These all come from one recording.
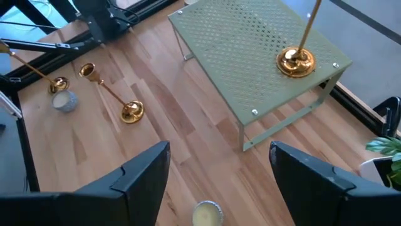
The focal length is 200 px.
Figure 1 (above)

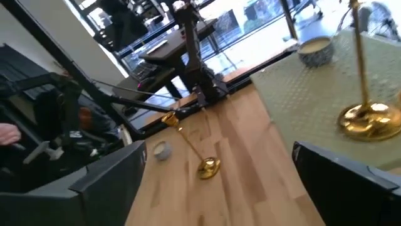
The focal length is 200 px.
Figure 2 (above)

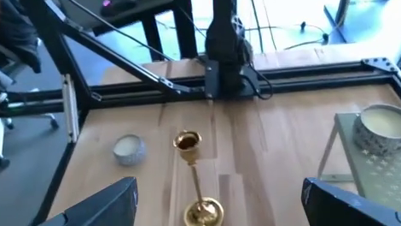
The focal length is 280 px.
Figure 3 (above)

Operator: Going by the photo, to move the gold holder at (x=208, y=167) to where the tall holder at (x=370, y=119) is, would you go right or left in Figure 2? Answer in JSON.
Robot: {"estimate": "right"}
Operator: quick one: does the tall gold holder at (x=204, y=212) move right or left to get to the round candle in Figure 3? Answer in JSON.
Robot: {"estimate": "right"}
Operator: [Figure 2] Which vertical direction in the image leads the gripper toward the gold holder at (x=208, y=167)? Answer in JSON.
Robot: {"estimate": "down"}
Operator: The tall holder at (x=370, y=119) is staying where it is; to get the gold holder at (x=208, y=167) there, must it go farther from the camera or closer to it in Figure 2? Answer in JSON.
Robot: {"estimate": "closer"}
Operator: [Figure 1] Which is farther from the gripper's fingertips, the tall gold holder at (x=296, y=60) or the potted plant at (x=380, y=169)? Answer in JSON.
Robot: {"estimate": "potted plant"}
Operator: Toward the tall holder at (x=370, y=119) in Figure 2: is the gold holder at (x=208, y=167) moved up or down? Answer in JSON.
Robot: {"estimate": "up"}
